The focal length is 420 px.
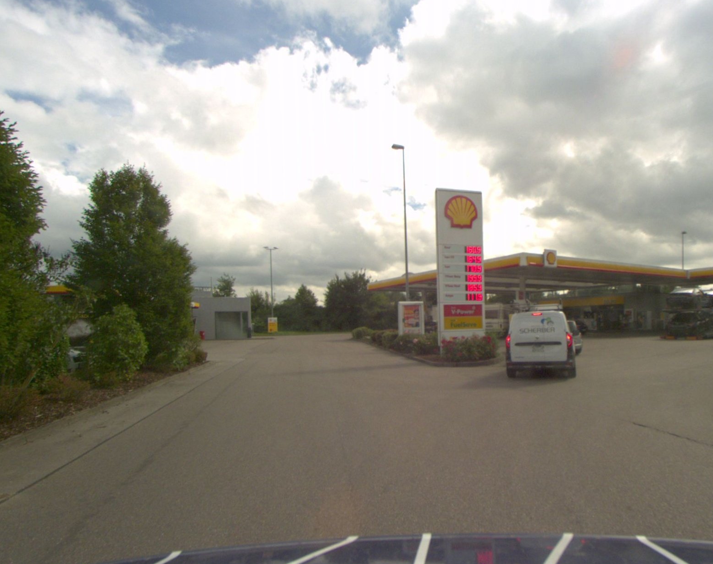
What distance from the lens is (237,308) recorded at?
156ft

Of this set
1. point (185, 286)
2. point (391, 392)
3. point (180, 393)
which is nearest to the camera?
point (391, 392)

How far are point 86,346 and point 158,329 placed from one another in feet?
5.98

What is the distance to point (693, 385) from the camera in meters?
8.56

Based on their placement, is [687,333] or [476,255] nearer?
[476,255]

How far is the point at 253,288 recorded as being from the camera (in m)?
66.8

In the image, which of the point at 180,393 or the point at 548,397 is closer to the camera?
the point at 548,397

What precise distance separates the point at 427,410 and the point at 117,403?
626 centimetres

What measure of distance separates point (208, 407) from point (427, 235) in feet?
37.0

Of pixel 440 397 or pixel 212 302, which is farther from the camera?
pixel 212 302

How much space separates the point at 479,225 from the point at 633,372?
8.62 m

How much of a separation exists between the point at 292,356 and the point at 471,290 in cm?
987

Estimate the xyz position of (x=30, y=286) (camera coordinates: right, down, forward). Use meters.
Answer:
(-4.65, 0.12, 7.09)

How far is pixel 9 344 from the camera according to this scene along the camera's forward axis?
18.0ft

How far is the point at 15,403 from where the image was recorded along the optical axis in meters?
6.97

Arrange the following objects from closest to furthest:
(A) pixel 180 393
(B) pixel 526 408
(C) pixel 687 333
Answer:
(B) pixel 526 408 < (A) pixel 180 393 < (C) pixel 687 333

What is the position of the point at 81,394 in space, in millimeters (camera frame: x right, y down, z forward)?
(-4733, 2037, 8181)

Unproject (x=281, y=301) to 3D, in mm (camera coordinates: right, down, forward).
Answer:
(-10862, 3141, 68308)

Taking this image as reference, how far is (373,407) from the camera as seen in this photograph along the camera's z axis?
823 centimetres

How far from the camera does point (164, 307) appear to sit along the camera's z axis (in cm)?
1264

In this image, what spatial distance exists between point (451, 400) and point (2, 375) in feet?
22.6

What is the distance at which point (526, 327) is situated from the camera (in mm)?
10262

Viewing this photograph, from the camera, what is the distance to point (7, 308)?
569 cm
